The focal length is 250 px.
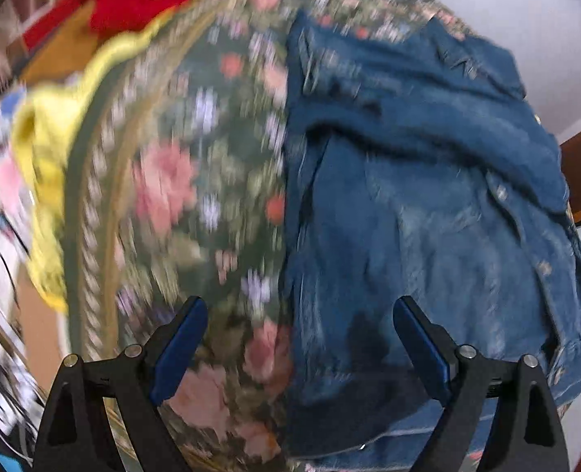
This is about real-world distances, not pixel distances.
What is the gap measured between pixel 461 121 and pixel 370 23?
8.41 inches

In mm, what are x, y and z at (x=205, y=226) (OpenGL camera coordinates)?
(-55, 6, -155)

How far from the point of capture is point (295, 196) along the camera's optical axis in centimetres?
18.3

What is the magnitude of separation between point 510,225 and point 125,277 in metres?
0.343

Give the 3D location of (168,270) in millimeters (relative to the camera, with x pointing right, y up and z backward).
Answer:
(-83, -23, -154)

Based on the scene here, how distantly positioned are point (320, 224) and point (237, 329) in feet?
0.320

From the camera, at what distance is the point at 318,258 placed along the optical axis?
0.167 metres

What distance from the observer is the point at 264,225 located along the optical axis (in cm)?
18.2

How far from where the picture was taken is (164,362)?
0.067 metres

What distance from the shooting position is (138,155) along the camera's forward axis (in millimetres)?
139

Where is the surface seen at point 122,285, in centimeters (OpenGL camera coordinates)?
(-12.0, -3.5, -14.8)

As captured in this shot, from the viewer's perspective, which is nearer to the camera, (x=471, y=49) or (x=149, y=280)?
(x=149, y=280)

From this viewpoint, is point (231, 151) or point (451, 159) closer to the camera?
point (231, 151)

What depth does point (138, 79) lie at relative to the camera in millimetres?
133

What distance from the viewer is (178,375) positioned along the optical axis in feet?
0.248

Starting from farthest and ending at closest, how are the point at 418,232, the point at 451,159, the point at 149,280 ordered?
the point at 451,159 → the point at 418,232 → the point at 149,280

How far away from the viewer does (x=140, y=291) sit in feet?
0.495

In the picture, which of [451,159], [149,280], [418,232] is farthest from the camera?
[451,159]

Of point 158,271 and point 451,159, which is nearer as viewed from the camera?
point 158,271

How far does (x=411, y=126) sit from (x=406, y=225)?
100 mm

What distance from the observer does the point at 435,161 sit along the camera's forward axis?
20.8 cm

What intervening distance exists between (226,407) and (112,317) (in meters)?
0.108

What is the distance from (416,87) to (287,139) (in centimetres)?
17.3
